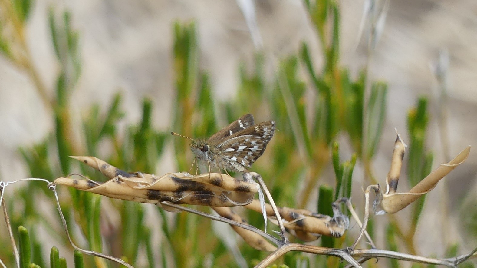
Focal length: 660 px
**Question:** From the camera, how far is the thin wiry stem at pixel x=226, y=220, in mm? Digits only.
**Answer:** 112

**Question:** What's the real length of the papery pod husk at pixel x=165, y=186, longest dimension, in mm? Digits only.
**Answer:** 33

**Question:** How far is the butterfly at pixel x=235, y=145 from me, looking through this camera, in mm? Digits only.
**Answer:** 146

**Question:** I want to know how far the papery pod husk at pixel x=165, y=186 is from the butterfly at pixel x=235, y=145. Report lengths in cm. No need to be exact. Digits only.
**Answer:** 4

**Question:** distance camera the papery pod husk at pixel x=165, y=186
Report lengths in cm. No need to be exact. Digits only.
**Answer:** 11

